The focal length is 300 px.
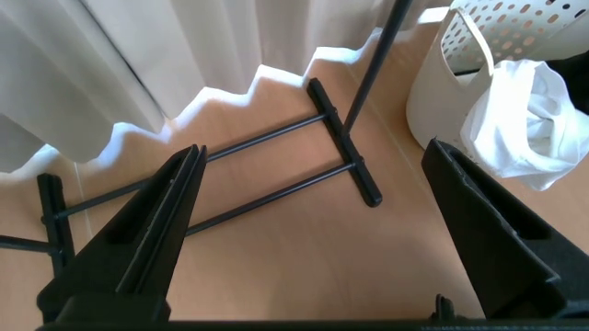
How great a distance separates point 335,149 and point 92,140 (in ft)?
2.08

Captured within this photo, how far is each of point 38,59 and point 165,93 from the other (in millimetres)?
241

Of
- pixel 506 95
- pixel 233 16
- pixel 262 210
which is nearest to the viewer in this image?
pixel 506 95

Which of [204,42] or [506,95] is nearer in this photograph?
[506,95]

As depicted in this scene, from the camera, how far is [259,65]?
919 mm

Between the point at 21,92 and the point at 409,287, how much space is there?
2.991ft

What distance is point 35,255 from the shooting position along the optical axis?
2.371ft

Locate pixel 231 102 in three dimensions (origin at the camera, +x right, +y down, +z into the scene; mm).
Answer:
(-179, -188, 904)

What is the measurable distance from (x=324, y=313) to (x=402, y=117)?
58.6 centimetres

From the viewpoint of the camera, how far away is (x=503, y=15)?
75.8cm

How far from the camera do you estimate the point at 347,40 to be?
930 millimetres

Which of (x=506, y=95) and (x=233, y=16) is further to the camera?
(x=233, y=16)

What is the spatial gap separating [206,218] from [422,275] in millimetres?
554

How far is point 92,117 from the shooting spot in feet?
2.37

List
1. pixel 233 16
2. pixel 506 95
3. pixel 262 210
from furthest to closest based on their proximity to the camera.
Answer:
1. pixel 262 210
2. pixel 233 16
3. pixel 506 95

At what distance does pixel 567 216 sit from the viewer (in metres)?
0.80

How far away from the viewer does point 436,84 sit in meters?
0.66

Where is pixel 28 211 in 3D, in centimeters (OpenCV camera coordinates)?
(-66.6, 11.7, 75.9)

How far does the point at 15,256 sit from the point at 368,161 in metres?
0.92

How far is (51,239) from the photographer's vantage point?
0.71 m

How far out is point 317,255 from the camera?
74.0 centimetres

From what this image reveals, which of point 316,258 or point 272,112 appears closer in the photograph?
point 316,258

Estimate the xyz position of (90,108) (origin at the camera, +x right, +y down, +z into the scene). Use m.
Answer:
(-0.472, -0.135, 0.705)
